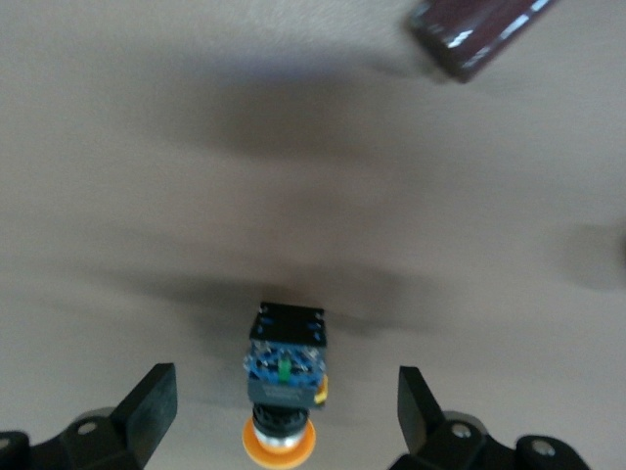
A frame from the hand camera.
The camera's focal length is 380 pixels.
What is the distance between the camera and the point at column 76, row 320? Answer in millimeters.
around 198 mm

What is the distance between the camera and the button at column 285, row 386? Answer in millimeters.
around 175 mm

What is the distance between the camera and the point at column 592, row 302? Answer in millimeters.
around 184 mm

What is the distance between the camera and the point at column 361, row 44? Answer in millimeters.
around 139 mm

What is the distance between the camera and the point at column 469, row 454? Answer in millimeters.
around 95 mm

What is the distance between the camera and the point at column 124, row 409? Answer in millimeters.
around 116 mm

